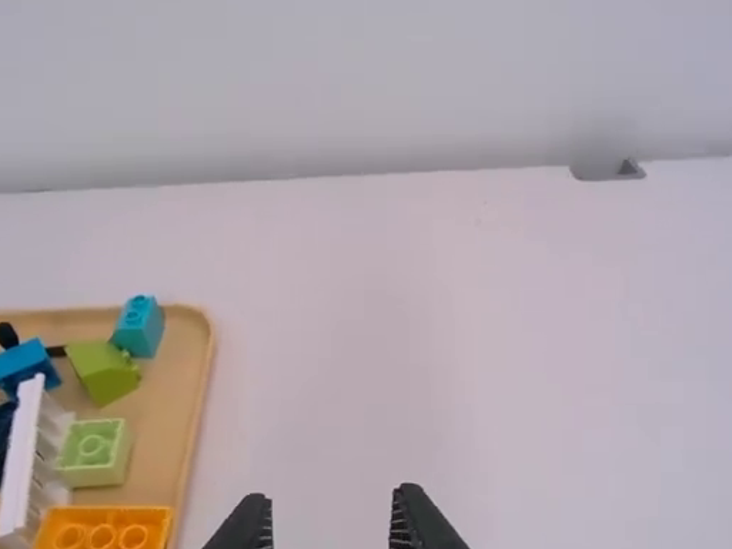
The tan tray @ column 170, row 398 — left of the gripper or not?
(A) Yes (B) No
A
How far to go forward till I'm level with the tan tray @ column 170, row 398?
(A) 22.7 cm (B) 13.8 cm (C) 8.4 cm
A
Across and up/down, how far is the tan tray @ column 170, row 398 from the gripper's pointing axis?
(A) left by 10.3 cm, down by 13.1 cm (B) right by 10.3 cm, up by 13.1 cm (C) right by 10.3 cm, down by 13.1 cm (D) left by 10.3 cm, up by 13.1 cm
A
